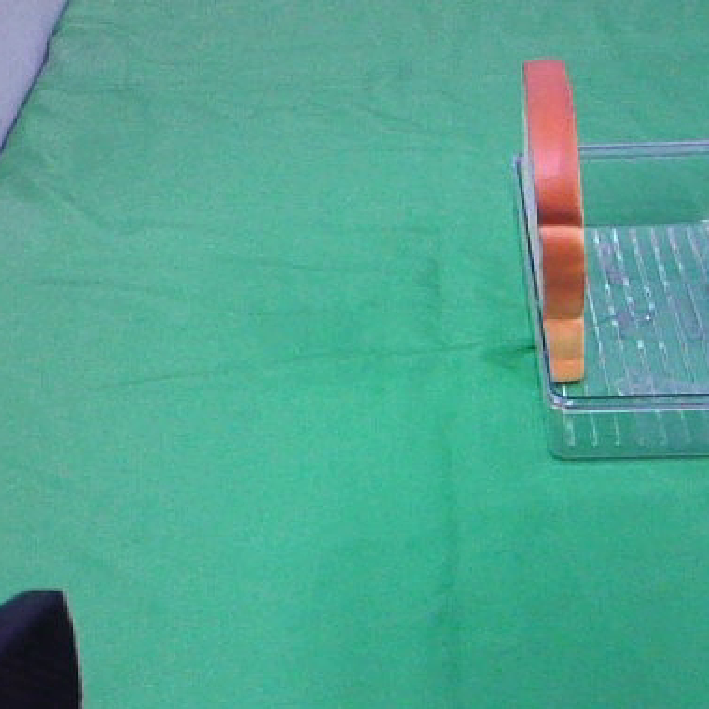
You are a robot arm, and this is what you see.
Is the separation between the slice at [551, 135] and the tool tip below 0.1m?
no
